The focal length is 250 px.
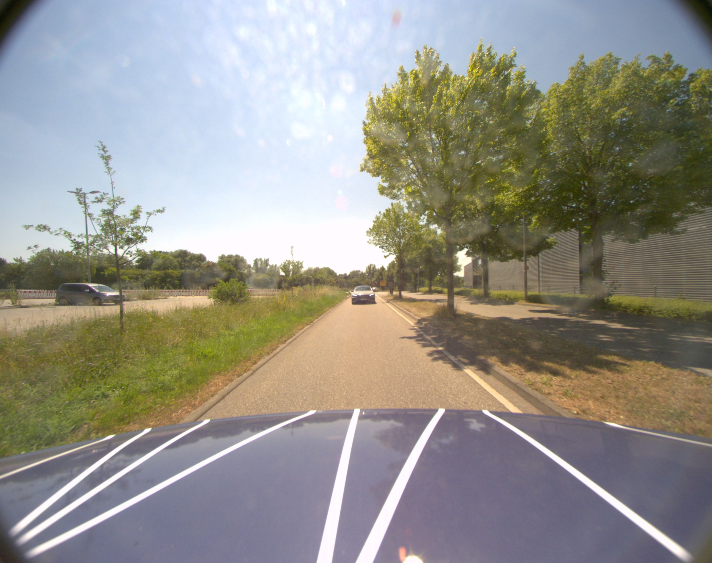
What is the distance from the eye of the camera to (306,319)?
1068 centimetres

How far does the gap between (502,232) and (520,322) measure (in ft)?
30.3

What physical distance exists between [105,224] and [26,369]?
151 inches

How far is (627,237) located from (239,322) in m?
16.7

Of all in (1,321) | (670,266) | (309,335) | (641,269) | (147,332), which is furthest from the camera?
(641,269)

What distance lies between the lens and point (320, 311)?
13808mm

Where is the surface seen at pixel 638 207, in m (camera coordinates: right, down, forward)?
(10.84, -2.95, 9.65)

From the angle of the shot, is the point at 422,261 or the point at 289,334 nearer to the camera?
the point at 289,334

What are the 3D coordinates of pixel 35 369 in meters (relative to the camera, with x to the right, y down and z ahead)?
(-4.74, 1.25, 3.68)

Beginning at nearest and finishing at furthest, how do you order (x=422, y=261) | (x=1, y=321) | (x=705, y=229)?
(x=1, y=321), (x=705, y=229), (x=422, y=261)

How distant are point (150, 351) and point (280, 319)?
18.7ft

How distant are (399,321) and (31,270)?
58.4 m

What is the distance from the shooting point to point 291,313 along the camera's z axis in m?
12.9

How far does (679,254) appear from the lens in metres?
16.6

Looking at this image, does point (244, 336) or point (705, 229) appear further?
point (705, 229)

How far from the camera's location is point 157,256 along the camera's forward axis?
663 cm

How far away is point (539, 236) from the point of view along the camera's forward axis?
15.8 m

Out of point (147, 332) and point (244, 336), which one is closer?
point (147, 332)

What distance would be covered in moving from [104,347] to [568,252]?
111 ft

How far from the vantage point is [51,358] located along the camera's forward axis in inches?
164

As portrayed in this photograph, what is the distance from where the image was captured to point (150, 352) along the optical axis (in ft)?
17.2

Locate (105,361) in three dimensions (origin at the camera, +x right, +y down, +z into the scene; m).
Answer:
(-4.48, 1.36, 4.45)

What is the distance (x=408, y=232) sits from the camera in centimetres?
2139
